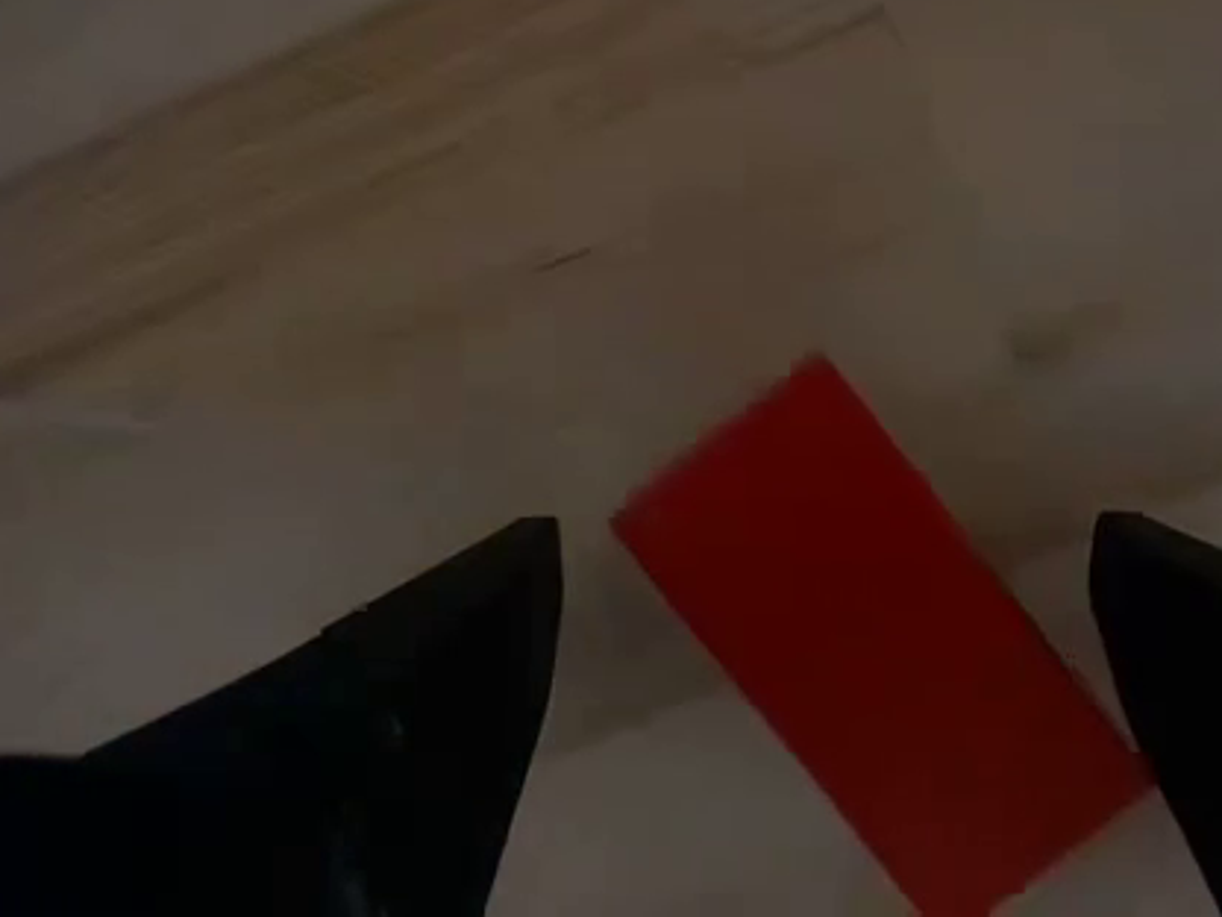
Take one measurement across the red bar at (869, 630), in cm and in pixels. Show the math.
Real size ≈ 5.8 cm
Opposite edges: (712, 436), (1055, 861)
Size in the image = √((1055 - 712)² + (861 - 436)²) = 546 px
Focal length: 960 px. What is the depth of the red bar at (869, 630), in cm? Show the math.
Depth = focal length · real size / size in the image = 960 · 5.8 / 546 = 10.2 cm
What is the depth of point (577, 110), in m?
0.111
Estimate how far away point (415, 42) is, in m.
0.111
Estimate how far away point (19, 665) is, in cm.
11.9
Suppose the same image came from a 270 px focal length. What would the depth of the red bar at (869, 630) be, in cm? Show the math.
Depth = focal length · real size / size in the image = 270 · 5.8 / 546 = 2.9 cm
